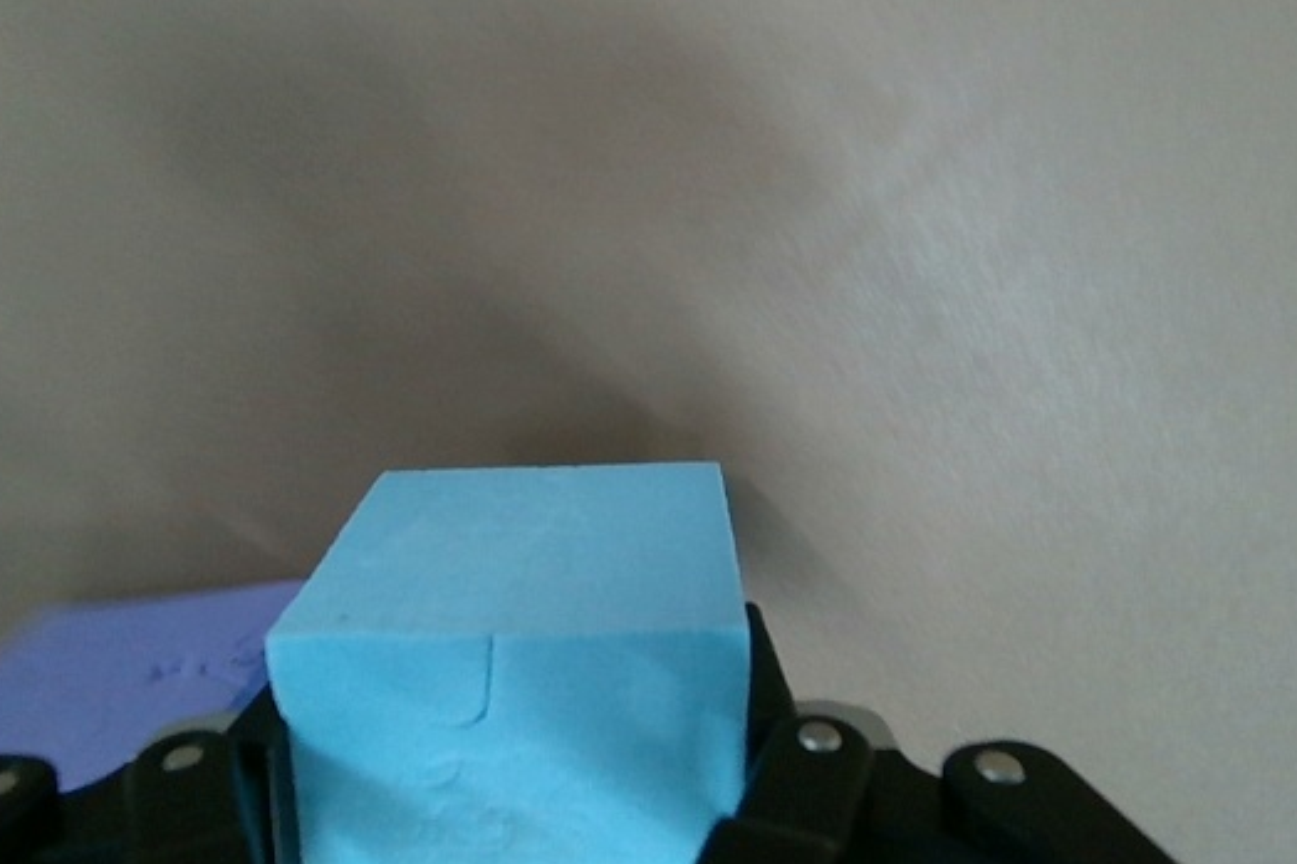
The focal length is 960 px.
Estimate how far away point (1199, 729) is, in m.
0.179
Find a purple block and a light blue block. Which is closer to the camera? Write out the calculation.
Purple block: pixel (92, 679), depth ~ 16.3 cm
Light blue block: pixel (511, 659), depth ~ 11.4 cm
Depths: 11.4 < 16.3
Answer: light blue block
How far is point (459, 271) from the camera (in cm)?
17.6
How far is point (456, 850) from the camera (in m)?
0.117
